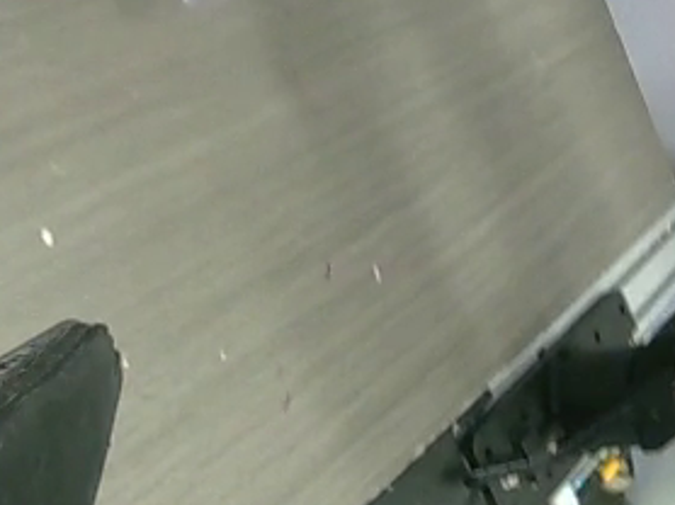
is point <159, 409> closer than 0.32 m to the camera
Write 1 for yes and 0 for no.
0
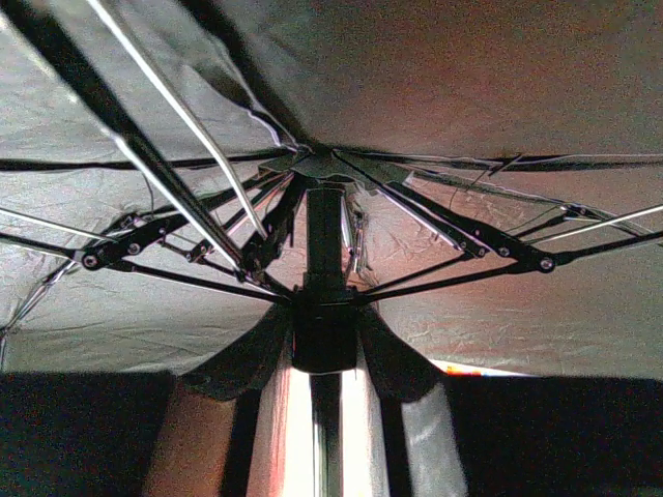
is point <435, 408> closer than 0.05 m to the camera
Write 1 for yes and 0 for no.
1
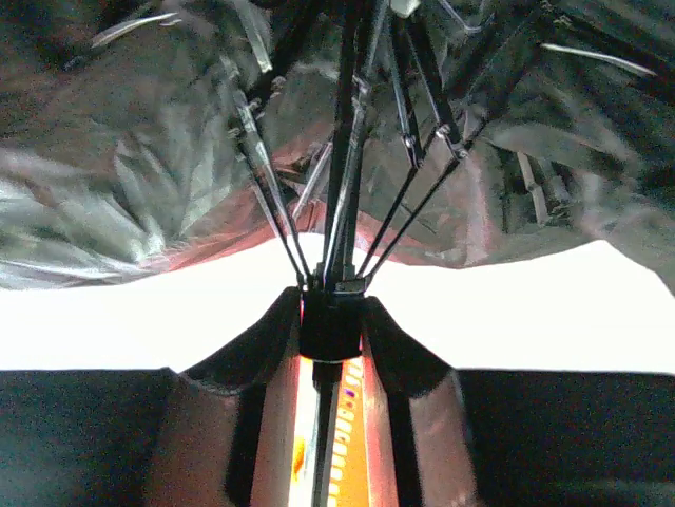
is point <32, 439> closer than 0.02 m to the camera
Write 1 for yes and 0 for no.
0
